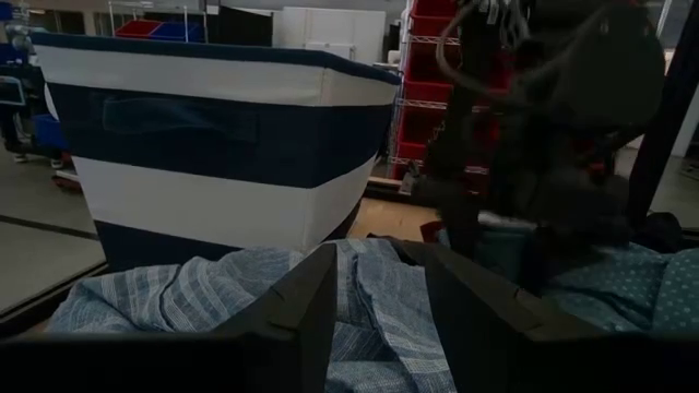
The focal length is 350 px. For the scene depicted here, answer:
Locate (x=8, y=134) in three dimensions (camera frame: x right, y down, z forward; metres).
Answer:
(-2.958, -0.559, 3.012)

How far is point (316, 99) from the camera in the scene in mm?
242

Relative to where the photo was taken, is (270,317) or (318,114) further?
(318,114)

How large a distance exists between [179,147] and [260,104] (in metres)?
0.089

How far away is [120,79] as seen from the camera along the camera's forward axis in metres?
0.280

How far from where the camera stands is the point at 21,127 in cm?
296.2

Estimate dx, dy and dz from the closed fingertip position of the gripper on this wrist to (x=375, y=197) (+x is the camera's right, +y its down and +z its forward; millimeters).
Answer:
(39, -25, 655)

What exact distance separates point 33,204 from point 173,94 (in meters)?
2.974

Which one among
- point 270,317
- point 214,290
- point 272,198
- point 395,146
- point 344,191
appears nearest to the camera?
point 270,317

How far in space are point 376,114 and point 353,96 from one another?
9.1 centimetres

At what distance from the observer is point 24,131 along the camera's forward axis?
9.721 feet

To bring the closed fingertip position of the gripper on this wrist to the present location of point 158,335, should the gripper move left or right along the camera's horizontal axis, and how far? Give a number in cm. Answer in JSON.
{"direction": "left", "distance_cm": 3.0}

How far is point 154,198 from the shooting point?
318mm

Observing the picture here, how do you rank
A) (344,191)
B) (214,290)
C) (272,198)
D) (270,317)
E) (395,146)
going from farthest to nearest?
1. (395,146)
2. (344,191)
3. (272,198)
4. (214,290)
5. (270,317)

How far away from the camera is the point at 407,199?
0.751 m

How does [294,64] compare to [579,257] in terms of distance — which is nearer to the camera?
[294,64]

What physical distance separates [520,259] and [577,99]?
0.464ft

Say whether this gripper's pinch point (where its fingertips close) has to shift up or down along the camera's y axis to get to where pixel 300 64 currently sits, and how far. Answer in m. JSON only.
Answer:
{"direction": "up", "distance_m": 0.107}

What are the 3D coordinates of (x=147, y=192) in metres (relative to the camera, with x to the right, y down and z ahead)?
(-0.186, -0.006, 0.319)

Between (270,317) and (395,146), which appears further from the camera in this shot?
(395,146)

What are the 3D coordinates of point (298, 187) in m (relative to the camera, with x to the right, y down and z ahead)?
(-0.043, -0.010, 0.282)

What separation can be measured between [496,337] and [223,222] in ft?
0.913

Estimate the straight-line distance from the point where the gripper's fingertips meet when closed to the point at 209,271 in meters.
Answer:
0.170

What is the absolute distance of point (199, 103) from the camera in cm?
26.5

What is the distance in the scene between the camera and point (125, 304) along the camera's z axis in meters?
0.248

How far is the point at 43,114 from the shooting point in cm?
290.3

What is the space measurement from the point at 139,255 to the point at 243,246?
0.121 metres
